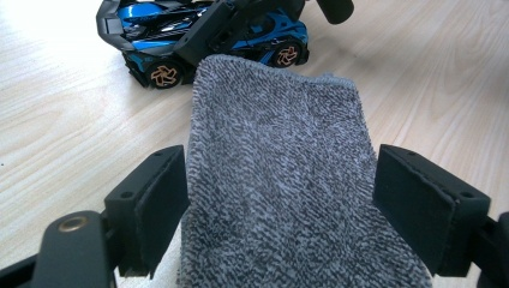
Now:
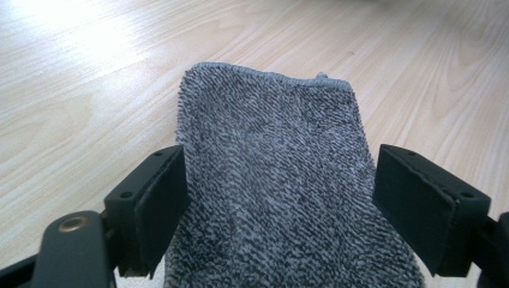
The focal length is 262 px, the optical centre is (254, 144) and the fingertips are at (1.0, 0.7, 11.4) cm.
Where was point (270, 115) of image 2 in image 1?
[279, 109]
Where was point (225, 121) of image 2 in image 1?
[237, 113]
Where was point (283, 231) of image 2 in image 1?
[293, 212]
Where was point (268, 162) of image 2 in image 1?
[278, 151]
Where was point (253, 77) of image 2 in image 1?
[264, 72]
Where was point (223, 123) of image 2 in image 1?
[236, 114]
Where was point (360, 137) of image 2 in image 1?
[363, 131]
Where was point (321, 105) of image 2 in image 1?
[326, 101]
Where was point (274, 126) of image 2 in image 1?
[283, 119]
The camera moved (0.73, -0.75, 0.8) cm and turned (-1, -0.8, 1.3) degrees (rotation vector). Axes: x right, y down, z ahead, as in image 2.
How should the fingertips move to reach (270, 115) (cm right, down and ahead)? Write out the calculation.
Same point in image 1: (279, 109)
Lens distortion: small
Without the rotation = (279, 109) rotated by (1, 0.8, -1.3) degrees = (282, 104)
Shift in x = 282 - 270 = 12 px
Pixels from centre = 282 - 254 = 28 px
Depth = (focal length * move right - pixels from centre * move ahead) / shift = (262 * 0.73 - 28 * 0.8) / 12 = (191.26 - 22.4) / 12 = 168.86 / 12 = 14.1 cm
Right of the camera = (x - centre x) * depth / focal length = (270 - 254) * 14.1 / 262 = 0.9 cm
Down from the camera = (y - centre y) * depth / focal length = (115 - 144) * 14.1 / 262 = -1.6 cm
Offset = (right, down, depth) - fingertips = (0.9, -1.6, 14.1) - (1.0, 0.7, 11.4) = (-0.1, -2.3, 2.7) cm
Between the fingers? no
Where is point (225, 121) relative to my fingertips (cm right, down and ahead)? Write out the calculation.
Same point in image 1: (237, 113)
Lens distortion: small
Without the rotation = (237, 113) rotated by (1, 0.8, -1.3) degrees = (240, 109)
Shift in x = 240 - 225 = 15 px
Pixels from centre = 240 - 254 = -14 px
Depth = (focal length * move right - pixels from centre * move ahead) / shift = (262 * 0.73 - (-14) * 0.8) / 15 = (191.26 - (-11.2)) / 15 = 202.46 / 15 = 13.5 cm
Right of the camera = (x - centre x) * depth / focal length = (225 - 254) * 13.5 / 262 = -1.5 cm
Down from the camera = (y - centre y) * depth / focal length = (121 - 144) * 13.5 / 262 = -1.2 cm
Offset = (right, down, depth) - fingertips = (-1.5, -1.2, 13.5) - (1.0, 0.7, 11.4) = (-2.5, -1.9, 2.1) cm
Between the fingers? no
